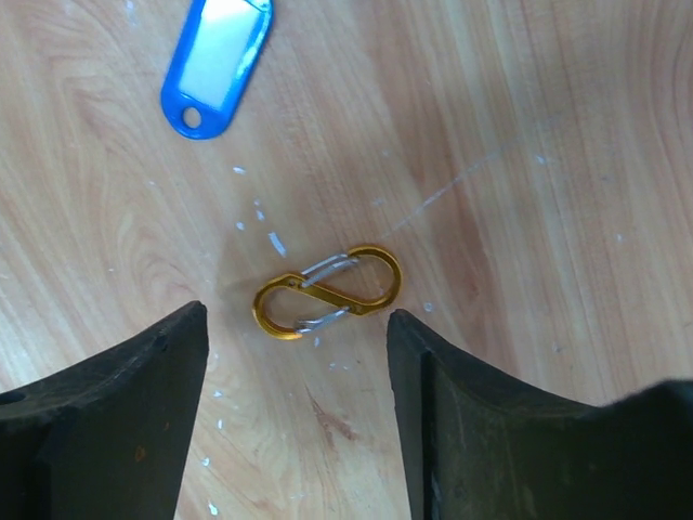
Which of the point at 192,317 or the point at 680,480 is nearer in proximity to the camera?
the point at 680,480

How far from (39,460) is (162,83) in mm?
112

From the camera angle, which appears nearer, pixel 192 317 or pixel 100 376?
pixel 100 376

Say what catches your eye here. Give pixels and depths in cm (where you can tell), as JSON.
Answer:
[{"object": "table", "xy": [564, 163], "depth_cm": 13.9}, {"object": "gold keyring", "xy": [327, 293]}]

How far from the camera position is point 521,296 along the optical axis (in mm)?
155

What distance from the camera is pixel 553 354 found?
16.2 centimetres

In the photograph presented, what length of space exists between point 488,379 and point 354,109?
0.279 ft

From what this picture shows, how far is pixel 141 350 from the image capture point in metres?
0.10

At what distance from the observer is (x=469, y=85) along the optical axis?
132mm

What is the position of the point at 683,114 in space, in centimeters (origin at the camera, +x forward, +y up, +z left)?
(13.3, 4.0, -9.3)

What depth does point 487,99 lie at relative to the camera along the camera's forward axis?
0.13 meters

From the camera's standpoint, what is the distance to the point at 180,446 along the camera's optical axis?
0.11 metres

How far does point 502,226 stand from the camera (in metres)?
0.15

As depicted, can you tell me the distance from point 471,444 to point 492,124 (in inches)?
3.88

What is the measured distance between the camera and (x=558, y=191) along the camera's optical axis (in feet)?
0.47

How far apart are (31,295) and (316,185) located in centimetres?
11.3

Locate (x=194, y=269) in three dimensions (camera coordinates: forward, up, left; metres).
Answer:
(0.155, -0.003, 0.052)

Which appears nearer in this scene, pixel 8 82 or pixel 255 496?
pixel 8 82
